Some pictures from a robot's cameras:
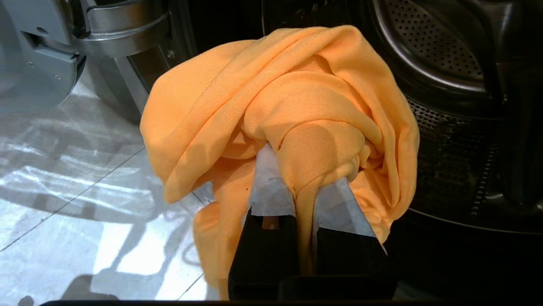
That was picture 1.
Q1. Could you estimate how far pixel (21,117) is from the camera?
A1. About 26.9 inches

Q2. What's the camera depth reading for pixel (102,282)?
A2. About 23.8 inches

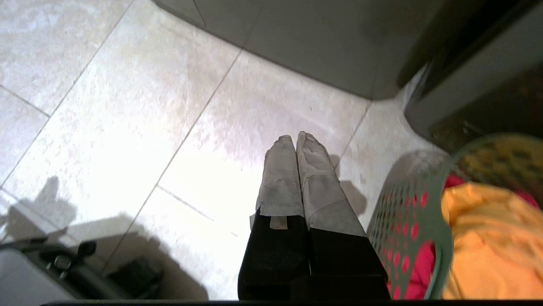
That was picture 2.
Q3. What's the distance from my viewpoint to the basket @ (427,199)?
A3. About 12.4 inches

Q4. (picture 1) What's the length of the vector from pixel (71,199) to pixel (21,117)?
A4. About 9.7 inches

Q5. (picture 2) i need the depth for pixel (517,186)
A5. About 15.9 inches

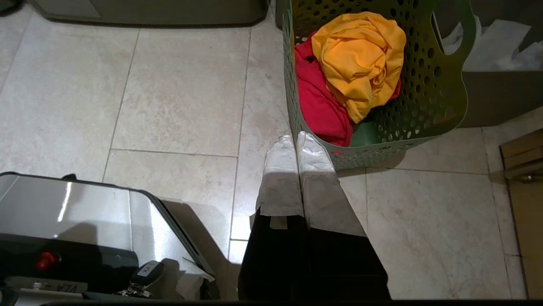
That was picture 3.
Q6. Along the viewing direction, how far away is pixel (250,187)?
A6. About 27.3 inches

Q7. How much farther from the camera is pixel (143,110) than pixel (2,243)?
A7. About 13.5 inches

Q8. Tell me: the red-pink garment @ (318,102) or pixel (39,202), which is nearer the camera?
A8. Pixel (39,202)

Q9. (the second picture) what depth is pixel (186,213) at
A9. About 24.1 inches

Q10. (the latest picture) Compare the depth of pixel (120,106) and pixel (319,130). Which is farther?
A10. Pixel (120,106)

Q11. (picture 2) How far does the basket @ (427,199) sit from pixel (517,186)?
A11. About 8.0 inches

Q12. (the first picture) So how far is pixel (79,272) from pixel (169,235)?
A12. About 8.0 inches

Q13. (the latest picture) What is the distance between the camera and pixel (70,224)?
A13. About 16.3 inches

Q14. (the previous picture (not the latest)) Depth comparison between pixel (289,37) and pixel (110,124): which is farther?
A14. Pixel (110,124)

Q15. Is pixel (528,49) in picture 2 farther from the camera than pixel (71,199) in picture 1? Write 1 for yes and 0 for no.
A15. 0

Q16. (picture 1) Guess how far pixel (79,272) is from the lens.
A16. About 23.9 inches

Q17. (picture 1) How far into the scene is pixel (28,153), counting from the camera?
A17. About 25.9 inches

